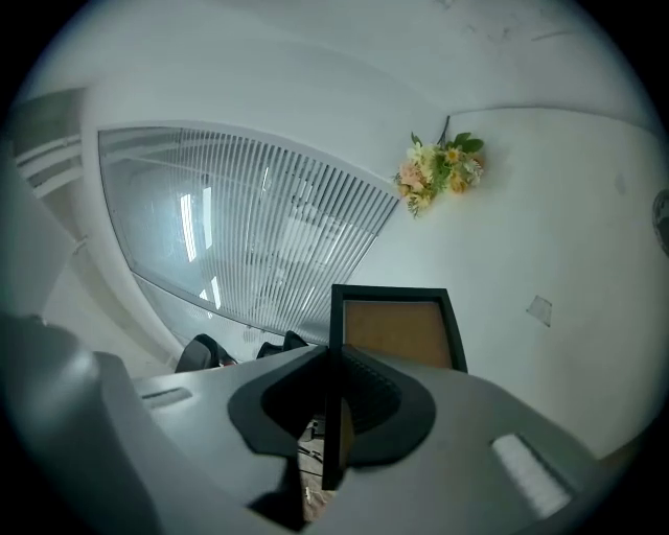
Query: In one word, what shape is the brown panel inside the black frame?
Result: Rectangular
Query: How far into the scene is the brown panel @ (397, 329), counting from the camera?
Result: Roughly 117 millimeters.
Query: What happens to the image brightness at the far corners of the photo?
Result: They fade to black
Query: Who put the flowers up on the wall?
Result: I can't tell from the photo who put the flowers there.
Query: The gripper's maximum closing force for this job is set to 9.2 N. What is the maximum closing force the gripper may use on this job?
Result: The maximum closing force is 9.2 N.
